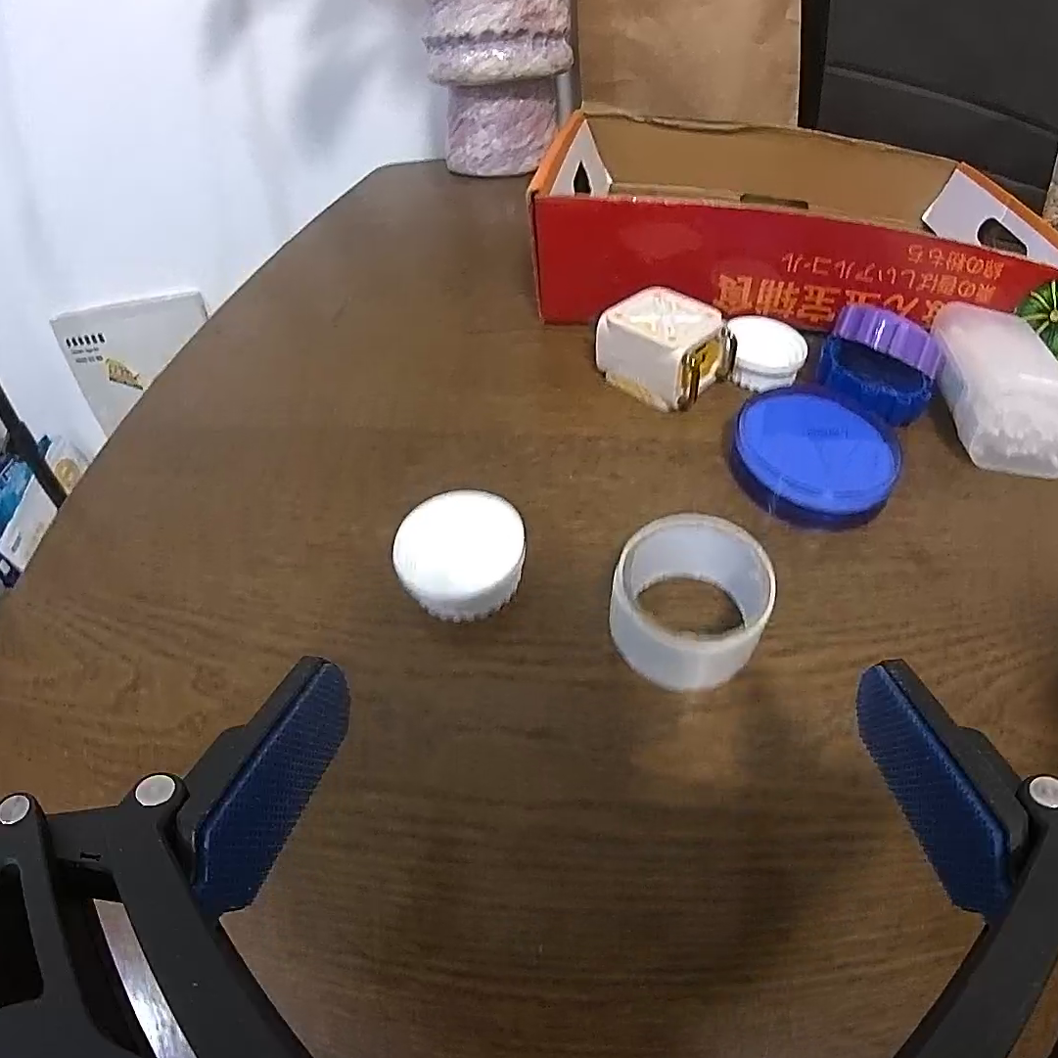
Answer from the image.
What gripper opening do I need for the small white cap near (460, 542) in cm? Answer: 4.0 cm
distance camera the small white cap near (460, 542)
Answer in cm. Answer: 17.9 cm
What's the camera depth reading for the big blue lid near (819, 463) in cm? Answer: 20.7 cm
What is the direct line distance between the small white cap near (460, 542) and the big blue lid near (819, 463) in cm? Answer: 12.7 cm
